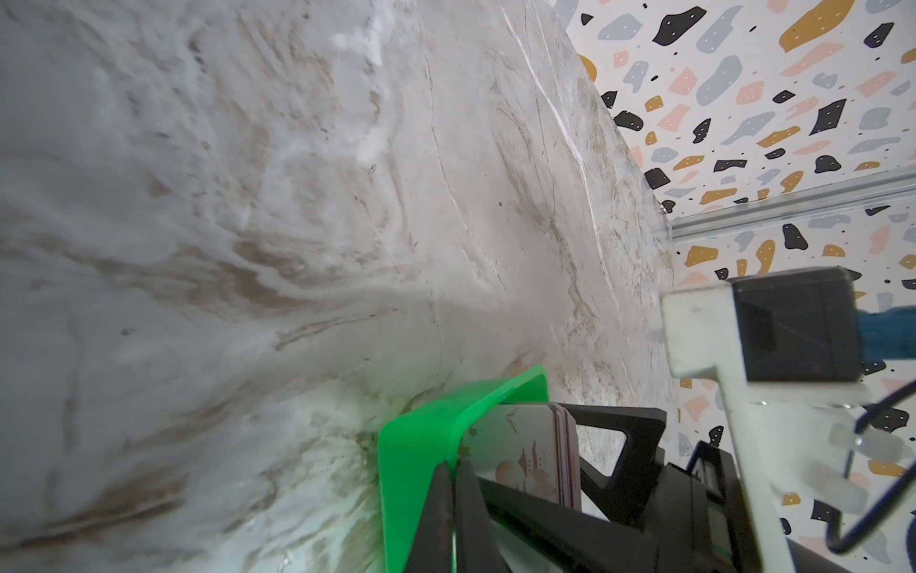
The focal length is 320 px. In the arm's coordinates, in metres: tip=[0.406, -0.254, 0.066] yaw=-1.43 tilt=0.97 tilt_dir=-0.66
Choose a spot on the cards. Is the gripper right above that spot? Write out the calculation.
Cards: at (524, 445)
Spot straight below the gripper: (409, 472)
Gap right in the image ≈ 0.055 m
Gap up in the image ≈ -0.001 m
Image right, in the arm's axes = (cos(yaw), sin(yaw)) = (cos(-1.43), sin(-1.43)) = (0.140, -0.990)
Image up, in the arm's axes = (-sin(yaw), cos(yaw)) = (0.990, 0.140)
Move = gap right · image right + gap up · image up = 0.055 · (0.140, -0.990) + (-0.001) · (0.990, 0.140) = (0.007, -0.055) m
Target = tip + move = (0.406, -0.254) + (0.007, -0.055) = (0.413, -0.309) m
Length of the move = √(0.007² + (-0.055)²) = 0.055 m
Lined up (within 0.02 m)? 0.055 ≥ 0.02, so no
